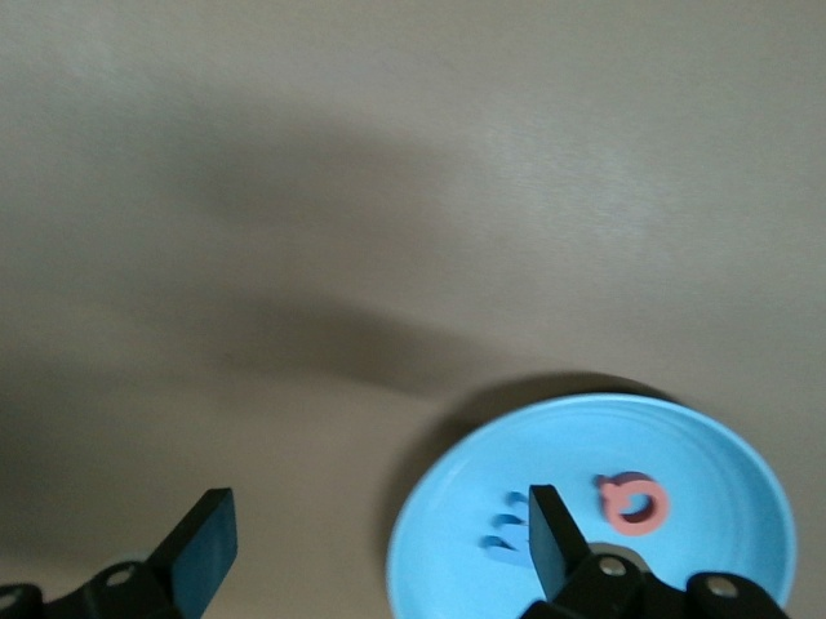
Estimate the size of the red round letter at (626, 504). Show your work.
Physical size ≈ 3.3 cm
Edge pixels: (603, 508), (668, 498)
Size in pixels = √((668 - 603)² + (508 - 498)²) = 66 px
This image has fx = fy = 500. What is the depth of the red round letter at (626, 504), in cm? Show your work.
Distance from the camera = focal length × physical size / size in pixels = 500 × 3.3 / 66 = 25.0 cm
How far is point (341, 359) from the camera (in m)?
0.243
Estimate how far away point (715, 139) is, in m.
0.215
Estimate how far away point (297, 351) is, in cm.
24.2
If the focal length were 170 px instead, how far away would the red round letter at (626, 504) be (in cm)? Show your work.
Distance from the camera = focal length × physical size / size in pixels = 170 × 3.3 / 66 = 8.5 cm
